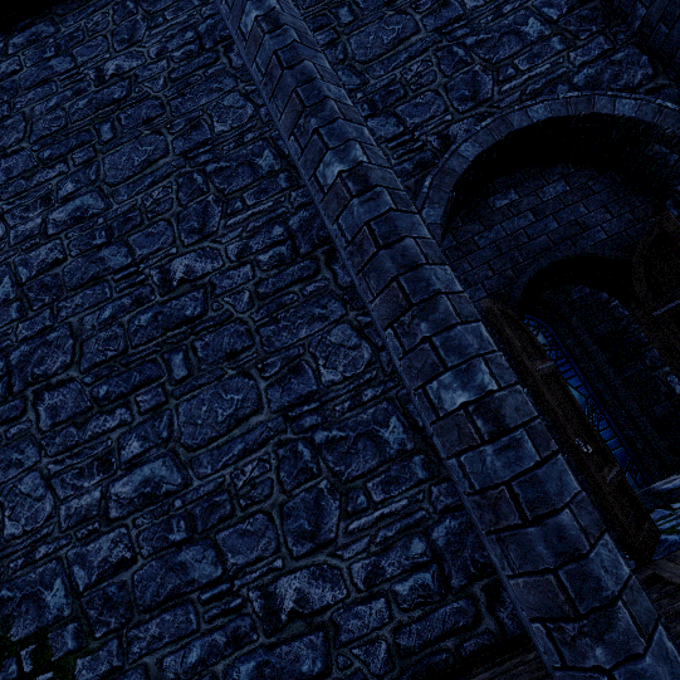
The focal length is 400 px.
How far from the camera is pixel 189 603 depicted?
3614mm

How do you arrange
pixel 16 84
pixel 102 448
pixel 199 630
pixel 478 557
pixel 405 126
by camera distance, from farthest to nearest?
1. pixel 16 84
2. pixel 405 126
3. pixel 102 448
4. pixel 199 630
5. pixel 478 557

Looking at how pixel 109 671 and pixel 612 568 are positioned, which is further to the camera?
pixel 109 671

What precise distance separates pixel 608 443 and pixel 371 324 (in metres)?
4.58

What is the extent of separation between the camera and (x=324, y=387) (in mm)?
3914

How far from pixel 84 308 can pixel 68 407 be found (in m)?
1.12

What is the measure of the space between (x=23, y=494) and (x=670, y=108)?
7.65 meters

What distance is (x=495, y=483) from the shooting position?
1781mm

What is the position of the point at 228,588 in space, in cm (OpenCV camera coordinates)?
(-97, 218, 358)

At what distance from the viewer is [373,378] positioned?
3.84 metres

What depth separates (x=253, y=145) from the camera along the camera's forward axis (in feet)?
16.2

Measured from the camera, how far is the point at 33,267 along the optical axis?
5071 mm

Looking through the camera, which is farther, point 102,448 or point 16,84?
point 16,84

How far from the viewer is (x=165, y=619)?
3620mm

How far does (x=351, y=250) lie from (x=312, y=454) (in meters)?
2.14

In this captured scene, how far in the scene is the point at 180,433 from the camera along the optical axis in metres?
4.08

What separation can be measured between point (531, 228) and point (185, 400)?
14.2 feet

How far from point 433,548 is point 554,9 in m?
6.10

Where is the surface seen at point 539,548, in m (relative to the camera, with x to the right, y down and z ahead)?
(0.85, 0.88, 1.65)

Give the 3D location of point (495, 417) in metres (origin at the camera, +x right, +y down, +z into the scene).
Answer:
(0.73, 0.36, 1.83)

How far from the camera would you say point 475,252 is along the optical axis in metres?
4.70

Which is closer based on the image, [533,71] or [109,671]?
[109,671]

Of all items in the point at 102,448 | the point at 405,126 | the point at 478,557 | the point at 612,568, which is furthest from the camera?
the point at 405,126
